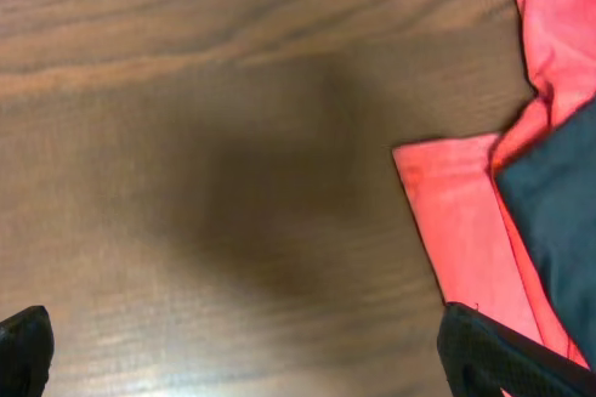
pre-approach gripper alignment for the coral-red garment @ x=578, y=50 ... Right by 18 centimetres, up by 5 centimetres.
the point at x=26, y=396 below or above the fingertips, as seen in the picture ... Below.
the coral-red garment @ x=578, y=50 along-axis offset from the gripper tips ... 15 centimetres.
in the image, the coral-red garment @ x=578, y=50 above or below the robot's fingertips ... Above.
